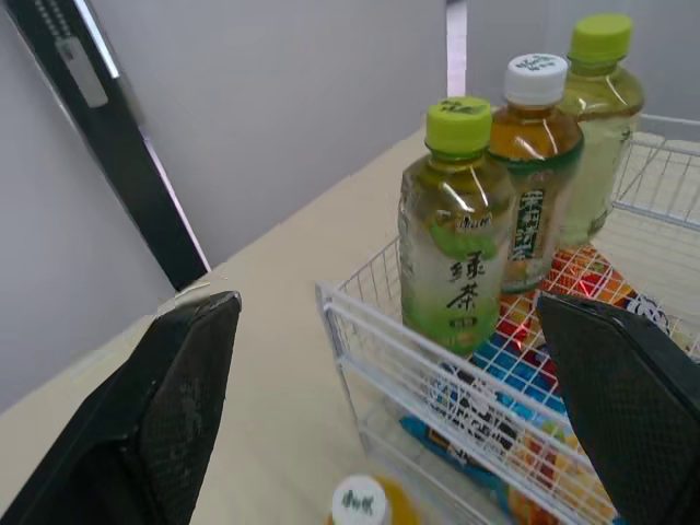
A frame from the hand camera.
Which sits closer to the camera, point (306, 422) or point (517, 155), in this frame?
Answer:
Point (517, 155).
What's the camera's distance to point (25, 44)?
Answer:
Around 47.4 cm.
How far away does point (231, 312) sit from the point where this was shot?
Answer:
Around 9.2 cm.
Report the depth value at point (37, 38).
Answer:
Around 46.8 cm.
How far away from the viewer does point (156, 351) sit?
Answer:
Around 6.9 cm.
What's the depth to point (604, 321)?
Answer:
Around 7.7 cm.
